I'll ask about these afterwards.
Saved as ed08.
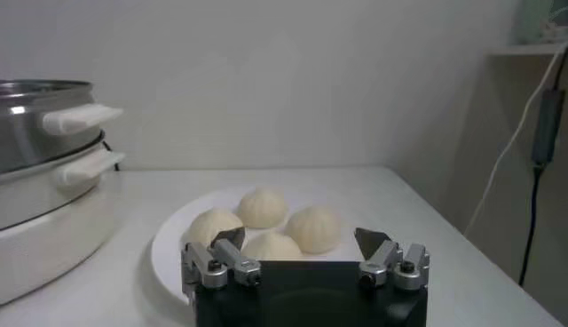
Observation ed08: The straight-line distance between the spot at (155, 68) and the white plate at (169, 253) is 42.3 cm.
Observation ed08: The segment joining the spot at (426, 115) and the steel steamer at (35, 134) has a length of 72.0 cm.
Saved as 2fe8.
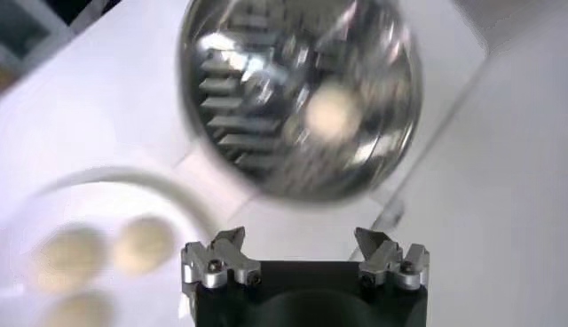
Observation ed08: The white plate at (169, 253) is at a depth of 37.5 cm.
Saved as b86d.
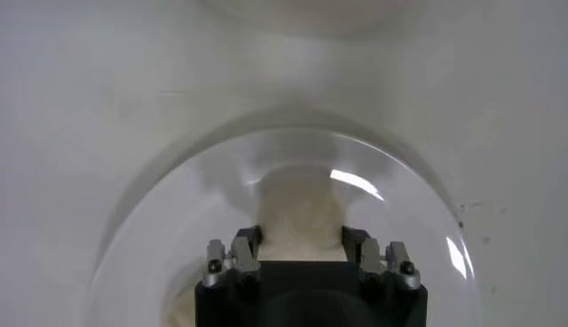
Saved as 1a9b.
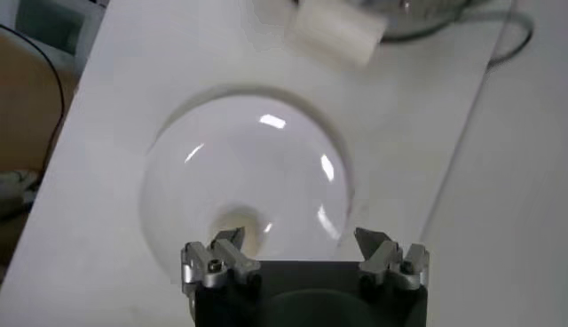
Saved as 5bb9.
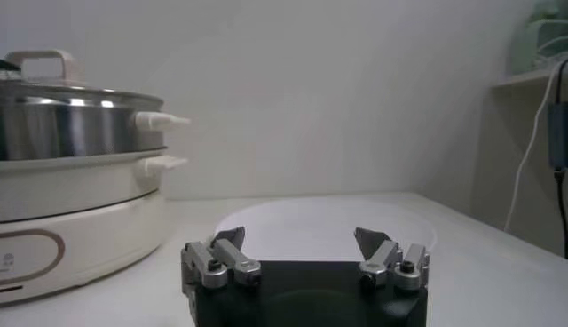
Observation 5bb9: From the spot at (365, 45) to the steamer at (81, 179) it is 64.2 cm.
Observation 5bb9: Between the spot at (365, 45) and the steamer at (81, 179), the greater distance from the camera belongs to the spot at (365, 45).
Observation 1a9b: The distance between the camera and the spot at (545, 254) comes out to 50.6 cm.
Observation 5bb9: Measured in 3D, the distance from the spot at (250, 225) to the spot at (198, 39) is 46.0 cm.
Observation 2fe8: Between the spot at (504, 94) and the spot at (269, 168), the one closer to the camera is the spot at (269, 168).
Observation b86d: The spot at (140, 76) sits 25.0 cm from the camera.
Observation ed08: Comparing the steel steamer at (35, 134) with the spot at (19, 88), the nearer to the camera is the steel steamer at (35, 134).
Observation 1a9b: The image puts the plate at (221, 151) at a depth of 44.7 cm.
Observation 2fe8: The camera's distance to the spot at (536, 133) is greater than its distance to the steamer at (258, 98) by 32.6 cm.
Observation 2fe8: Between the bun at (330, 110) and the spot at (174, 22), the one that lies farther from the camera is the spot at (174, 22).
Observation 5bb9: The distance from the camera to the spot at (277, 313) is 12.4 cm.
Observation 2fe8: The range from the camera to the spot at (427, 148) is 64.6 cm.
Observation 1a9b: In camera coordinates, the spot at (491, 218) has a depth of 48.6 cm.
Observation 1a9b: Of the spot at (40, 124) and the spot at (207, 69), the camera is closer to the spot at (207, 69).
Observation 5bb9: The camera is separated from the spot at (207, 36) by 67.9 cm.
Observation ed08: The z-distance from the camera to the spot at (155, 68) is 62.0 cm.
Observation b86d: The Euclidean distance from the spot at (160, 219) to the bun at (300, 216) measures 11.2 cm.
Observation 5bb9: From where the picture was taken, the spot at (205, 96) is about 70.3 cm away.
